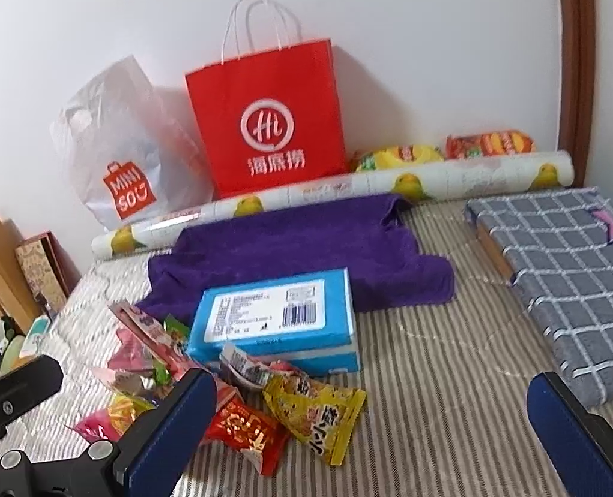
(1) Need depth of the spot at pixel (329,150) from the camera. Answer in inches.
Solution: 22.7in, roughly.
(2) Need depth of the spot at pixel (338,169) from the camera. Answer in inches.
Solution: 23.5in, roughly.
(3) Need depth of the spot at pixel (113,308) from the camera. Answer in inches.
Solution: 10.6in, roughly.
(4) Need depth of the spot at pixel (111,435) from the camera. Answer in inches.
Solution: 10.1in, roughly.
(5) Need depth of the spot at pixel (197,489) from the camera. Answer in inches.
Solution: 10.1in, roughly.
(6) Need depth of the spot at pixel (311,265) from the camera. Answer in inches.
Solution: 19.0in, roughly.
